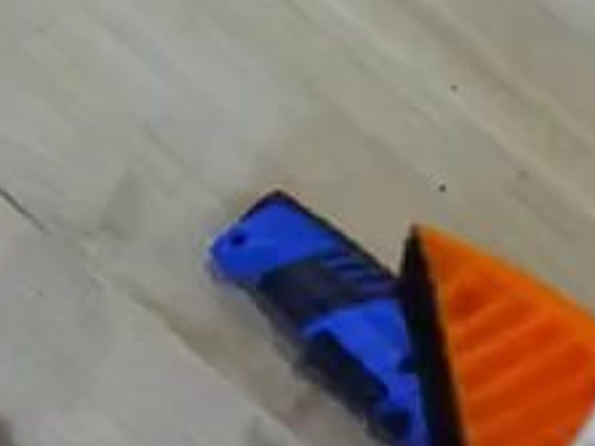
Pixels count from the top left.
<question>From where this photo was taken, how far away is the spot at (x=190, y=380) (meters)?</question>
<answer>0.389</answer>
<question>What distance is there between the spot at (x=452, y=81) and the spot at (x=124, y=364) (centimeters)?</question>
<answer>22.1</answer>
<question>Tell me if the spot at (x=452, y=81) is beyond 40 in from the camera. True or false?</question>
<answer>false</answer>
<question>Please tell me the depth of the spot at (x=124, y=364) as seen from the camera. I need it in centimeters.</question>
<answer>38.1</answer>
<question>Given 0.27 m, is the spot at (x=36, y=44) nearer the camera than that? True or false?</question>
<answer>false</answer>
